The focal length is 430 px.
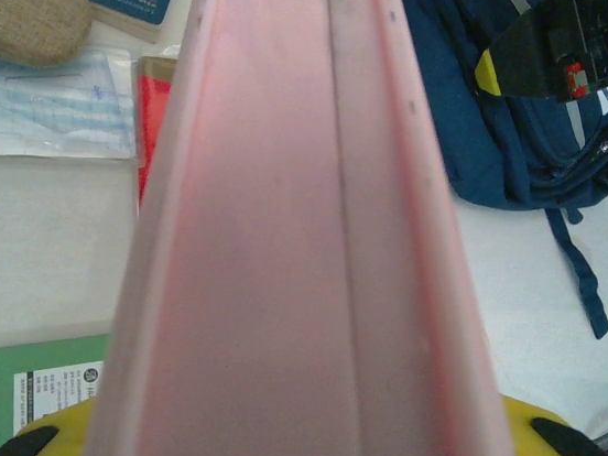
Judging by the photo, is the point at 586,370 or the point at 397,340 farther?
the point at 586,370

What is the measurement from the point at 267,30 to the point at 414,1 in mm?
280

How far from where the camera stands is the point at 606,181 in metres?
0.448

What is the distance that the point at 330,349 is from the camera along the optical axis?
0.064 m

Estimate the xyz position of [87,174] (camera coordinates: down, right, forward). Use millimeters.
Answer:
(-32, -130, 252)

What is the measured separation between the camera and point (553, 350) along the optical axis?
0.420 meters

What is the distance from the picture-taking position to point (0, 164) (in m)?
0.231

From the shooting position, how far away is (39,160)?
0.790ft

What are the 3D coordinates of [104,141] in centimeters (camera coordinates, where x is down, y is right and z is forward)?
(-5.3, -12.2, 25.6)

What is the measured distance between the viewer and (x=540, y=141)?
36.0 cm

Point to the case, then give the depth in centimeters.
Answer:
[285, 227], 7.1 centimeters

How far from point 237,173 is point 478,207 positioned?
1.241 feet

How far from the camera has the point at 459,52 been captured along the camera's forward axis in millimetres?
328

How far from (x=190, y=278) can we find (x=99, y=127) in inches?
9.05

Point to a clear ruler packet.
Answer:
(38,100)

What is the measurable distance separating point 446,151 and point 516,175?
70mm

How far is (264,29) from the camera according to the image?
0.091m

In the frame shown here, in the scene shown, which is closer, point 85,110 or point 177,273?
point 177,273

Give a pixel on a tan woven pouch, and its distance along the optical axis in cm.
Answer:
(4,7), 21.4 cm
